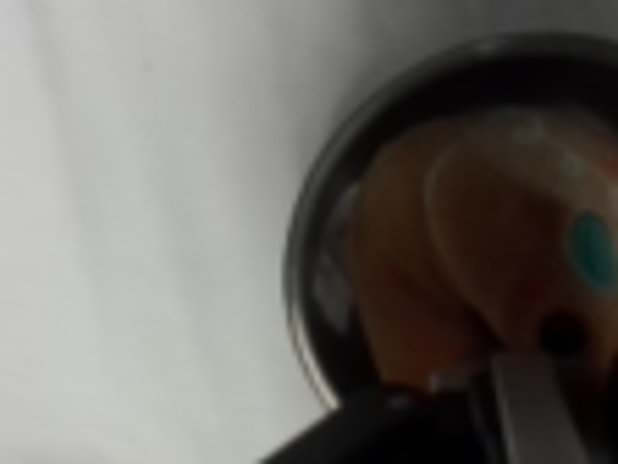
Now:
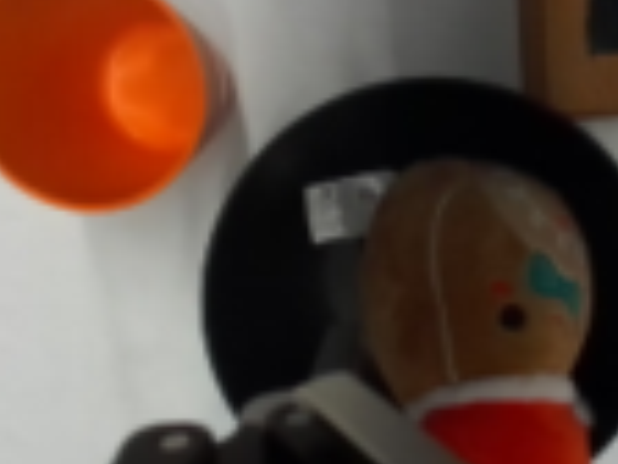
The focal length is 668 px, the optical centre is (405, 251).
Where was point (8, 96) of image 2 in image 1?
out of view
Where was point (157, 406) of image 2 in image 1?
out of view
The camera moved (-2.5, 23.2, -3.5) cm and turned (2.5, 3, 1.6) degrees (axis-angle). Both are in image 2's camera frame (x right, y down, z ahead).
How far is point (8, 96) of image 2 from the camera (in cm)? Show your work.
Same point in image 1: out of view, so can't triangulate
Estimated depth ≈ 23.1 cm
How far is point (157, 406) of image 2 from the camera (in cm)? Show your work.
Same point in image 1: out of view, so can't triangulate
Estimated depth ≈ 32.5 cm
